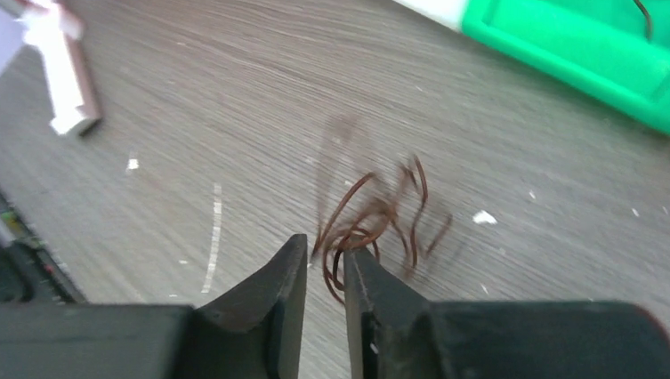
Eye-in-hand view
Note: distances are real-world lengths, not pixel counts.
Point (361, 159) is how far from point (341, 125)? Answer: 3.2 centimeters.
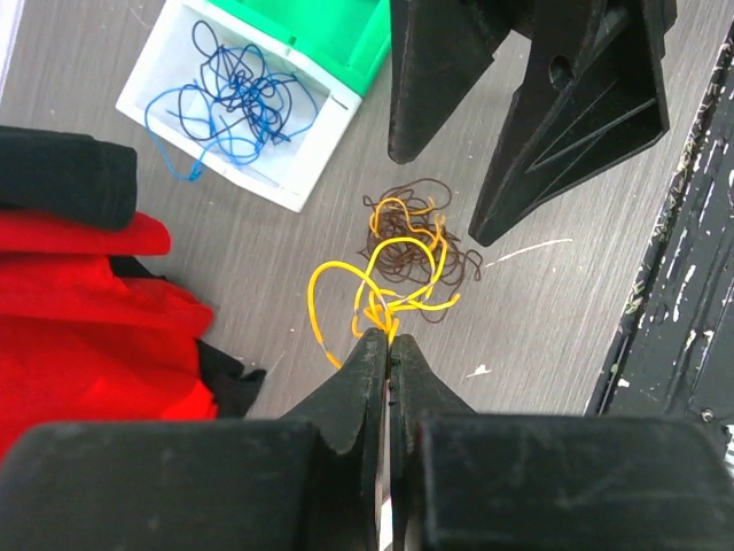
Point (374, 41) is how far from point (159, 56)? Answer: 19.2 centimeters.
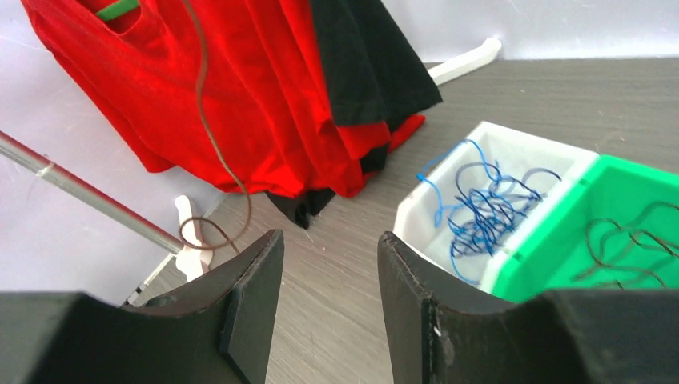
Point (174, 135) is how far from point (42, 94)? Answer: 19.8 centimeters.
